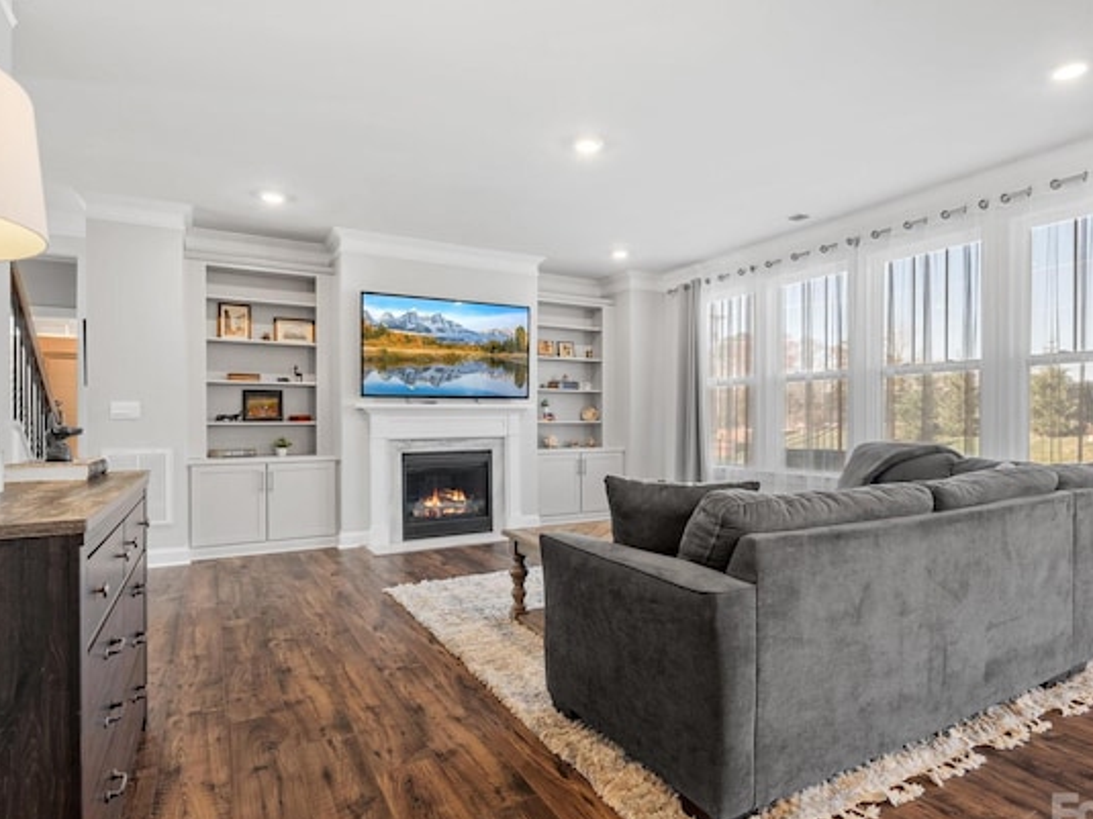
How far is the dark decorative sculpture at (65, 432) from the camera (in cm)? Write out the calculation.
Endpoints: (59, 402), (53, 462)
Physical size ≈ 18.8 cm
Size in the image = sqrt((59 - 53)^2 + (462 - 402)^2) = 60 px
Focal length ≈ 670 px
Depth = focal length * physical size / size in the image = 670 * 18.8 / 60 = 209.9 cm
